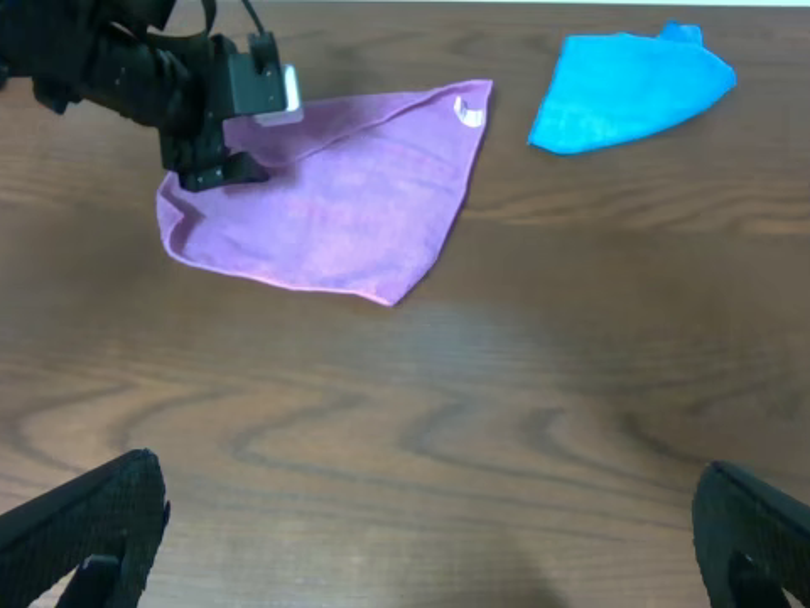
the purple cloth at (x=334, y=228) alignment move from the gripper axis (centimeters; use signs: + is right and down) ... -8.9, 8.2
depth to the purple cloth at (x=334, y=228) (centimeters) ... 52.0
